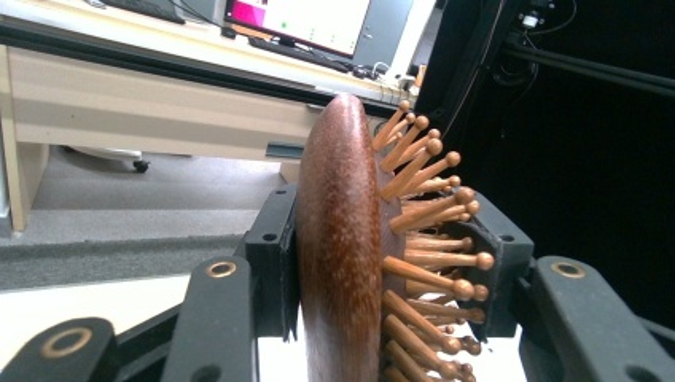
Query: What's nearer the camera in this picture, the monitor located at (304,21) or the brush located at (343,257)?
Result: The brush.
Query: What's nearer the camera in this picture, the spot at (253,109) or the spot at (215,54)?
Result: The spot at (215,54).
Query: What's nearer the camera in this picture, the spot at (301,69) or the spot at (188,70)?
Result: The spot at (188,70).
